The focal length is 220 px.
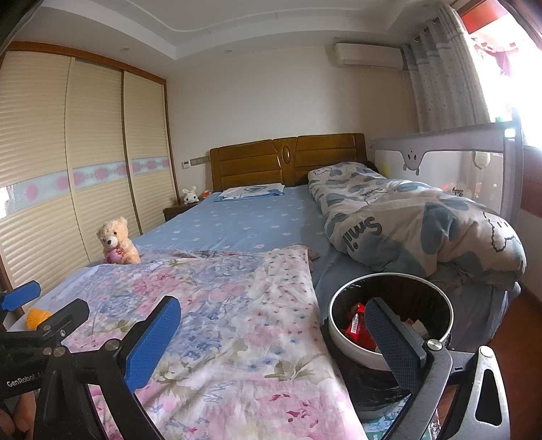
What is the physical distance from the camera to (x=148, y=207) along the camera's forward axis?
2.171 meters

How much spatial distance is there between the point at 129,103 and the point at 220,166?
4.409 feet

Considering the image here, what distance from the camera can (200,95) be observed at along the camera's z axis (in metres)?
2.375

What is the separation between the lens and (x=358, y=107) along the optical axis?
2138 millimetres

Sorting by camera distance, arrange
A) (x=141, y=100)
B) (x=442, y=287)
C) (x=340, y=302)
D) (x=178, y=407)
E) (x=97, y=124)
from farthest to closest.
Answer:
(x=141, y=100) → (x=97, y=124) → (x=442, y=287) → (x=340, y=302) → (x=178, y=407)

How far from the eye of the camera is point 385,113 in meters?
2.088

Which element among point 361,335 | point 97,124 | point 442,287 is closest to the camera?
point 361,335

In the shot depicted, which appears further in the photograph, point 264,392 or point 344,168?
point 344,168

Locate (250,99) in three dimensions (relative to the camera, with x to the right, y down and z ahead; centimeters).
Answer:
(-23.6, -142.2, 231.5)

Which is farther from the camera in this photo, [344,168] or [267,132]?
[267,132]

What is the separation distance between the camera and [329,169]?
6.881 feet

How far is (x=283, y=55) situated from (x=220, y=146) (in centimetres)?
138.4

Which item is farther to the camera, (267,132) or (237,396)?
(267,132)

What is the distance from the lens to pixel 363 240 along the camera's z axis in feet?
1.747

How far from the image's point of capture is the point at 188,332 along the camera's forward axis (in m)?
0.305

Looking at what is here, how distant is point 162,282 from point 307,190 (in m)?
1.729

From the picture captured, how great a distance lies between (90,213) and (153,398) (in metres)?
1.830

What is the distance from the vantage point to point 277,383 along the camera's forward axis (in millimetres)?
202

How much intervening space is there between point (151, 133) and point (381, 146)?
2.494 metres

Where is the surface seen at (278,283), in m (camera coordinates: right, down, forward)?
(0.016, 0.128, 0.432)

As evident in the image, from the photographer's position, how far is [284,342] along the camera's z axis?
26.9 centimetres

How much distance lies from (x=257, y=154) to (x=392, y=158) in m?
1.427

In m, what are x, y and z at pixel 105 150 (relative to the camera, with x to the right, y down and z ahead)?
(-1.516, -0.671, 1.548)
